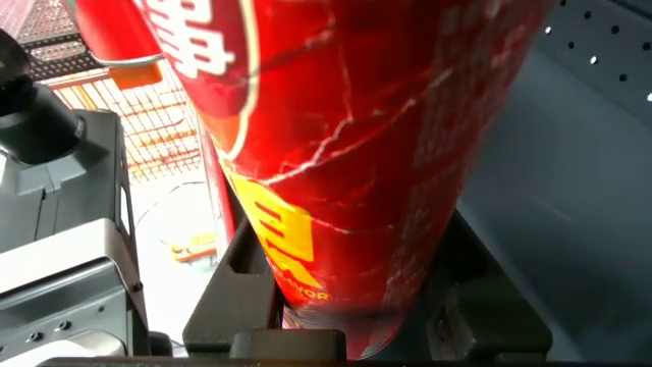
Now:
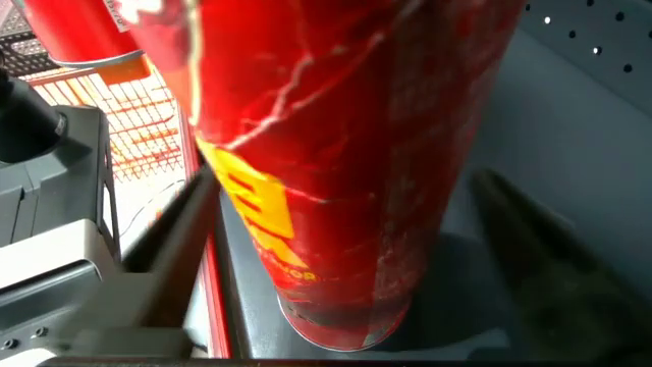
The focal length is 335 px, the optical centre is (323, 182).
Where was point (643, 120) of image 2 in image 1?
[639, 126]
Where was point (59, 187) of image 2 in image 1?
[78, 187]
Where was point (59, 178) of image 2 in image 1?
[78, 179]
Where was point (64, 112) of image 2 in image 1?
[83, 116]
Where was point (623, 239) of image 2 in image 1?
[621, 236]
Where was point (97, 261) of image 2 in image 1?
[116, 258]
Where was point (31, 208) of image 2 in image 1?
[52, 207]
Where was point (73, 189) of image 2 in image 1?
[92, 190]
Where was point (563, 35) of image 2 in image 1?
[563, 45]
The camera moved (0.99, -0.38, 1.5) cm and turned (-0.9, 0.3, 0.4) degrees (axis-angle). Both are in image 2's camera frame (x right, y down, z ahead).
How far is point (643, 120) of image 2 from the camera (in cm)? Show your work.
In image 1: (639, 126)
Lens distortion: small
Without the rotation = (639, 126) rotated by (0.9, -0.3, -0.4) degrees = (636, 119)
Parallax in x = 636 − 643 = -7 px, too small to triangulate
Depth ≈ 22.9 cm
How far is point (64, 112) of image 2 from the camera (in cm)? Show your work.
In image 1: (83, 116)
Lens distortion: small
Without the rotation = (83, 116) rotated by (0.9, -0.3, -0.4) degrees = (79, 112)
Parallax in x = 79 − 64 = 15 px
Pixels from centre = 79 − 323 = -244 px
Depth = (focal length × move right − pixels from centre × move ahead) / parallax = (335 × 0.99 − (-244) × 1.5) / 15 = (331.65 − (-366)) / 15 = 697.65 / 15 = 46.5 cm
